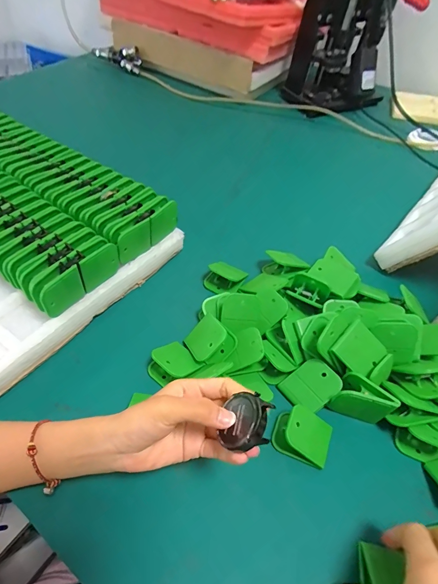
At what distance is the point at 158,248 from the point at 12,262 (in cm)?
18.7

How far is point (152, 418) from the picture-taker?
9.29 inches

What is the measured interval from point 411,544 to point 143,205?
44.9 cm

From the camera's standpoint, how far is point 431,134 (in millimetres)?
842

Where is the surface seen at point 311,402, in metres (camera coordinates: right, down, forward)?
(0.099, 0.124, 0.361)

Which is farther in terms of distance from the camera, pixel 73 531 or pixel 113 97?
pixel 113 97

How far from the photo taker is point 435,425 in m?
0.353

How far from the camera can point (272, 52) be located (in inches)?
33.95

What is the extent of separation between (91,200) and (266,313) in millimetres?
277

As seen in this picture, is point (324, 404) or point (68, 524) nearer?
point (68, 524)

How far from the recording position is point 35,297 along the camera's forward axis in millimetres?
347

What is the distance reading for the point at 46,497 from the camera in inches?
10.39

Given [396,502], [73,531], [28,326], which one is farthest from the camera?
[28,326]

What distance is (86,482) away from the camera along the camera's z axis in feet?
0.926

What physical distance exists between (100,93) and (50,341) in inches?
33.86

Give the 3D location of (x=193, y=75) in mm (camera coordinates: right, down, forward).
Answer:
(-72, -502, 934)

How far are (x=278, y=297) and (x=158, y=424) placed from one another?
24.9 centimetres

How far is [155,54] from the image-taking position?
94.9cm

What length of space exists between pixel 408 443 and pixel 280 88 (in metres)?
0.885

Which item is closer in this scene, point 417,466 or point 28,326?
point 417,466

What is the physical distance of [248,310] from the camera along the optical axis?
0.414 metres

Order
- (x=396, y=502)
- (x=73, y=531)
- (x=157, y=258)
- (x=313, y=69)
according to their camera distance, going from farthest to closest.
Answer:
1. (x=313, y=69)
2. (x=157, y=258)
3. (x=396, y=502)
4. (x=73, y=531)

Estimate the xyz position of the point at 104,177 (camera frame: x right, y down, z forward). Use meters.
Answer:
(-0.167, -0.155, 0.504)
